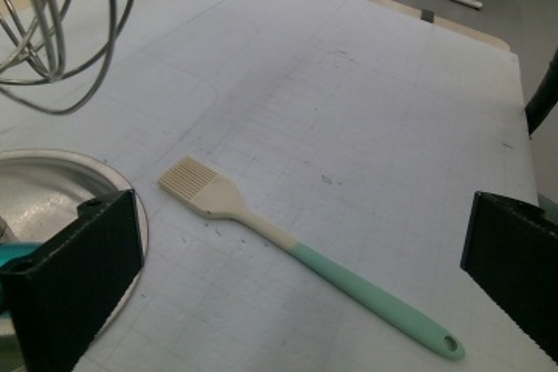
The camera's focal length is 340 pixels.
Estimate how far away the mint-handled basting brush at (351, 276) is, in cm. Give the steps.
Actual size ≈ 19.6 cm
Endpoints: (169, 170), (456, 338)
Size in the image = √((456 - 169)² + (338 - 170)²) = 333 px
Depth = focal length · actual size / size in the image = 340 · 19.6 / 333 = 20.0 cm
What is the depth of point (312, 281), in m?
0.195
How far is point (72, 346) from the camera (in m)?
0.067
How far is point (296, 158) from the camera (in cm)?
26.0
